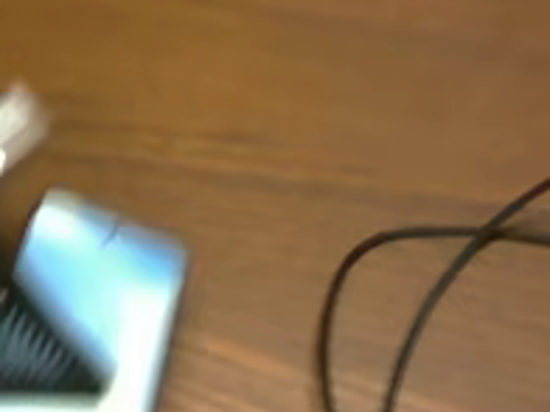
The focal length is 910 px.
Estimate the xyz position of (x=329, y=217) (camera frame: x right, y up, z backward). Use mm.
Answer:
(26, -7, -505)

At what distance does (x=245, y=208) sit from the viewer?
1.649ft

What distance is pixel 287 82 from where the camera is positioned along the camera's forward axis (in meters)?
0.546

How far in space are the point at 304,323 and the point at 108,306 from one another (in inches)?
4.84

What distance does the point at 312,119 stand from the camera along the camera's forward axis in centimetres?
53.5

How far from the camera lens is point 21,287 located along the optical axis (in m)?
0.332

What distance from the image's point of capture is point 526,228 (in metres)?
0.511

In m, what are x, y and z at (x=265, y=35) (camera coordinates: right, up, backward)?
(-0.009, 0.100, -0.562)

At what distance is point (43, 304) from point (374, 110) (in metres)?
0.254

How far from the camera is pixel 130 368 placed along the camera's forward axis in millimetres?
374

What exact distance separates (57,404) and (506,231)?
0.260 metres

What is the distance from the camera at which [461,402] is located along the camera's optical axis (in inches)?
18.17

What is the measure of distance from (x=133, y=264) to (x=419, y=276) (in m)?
0.160

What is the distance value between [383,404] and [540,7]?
0.261m

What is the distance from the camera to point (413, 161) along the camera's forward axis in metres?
0.527

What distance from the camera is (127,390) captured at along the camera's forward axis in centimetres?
36.8

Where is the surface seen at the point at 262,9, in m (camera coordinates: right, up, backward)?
(-0.011, 0.116, -0.571)

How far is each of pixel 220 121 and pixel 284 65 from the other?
0.053 m
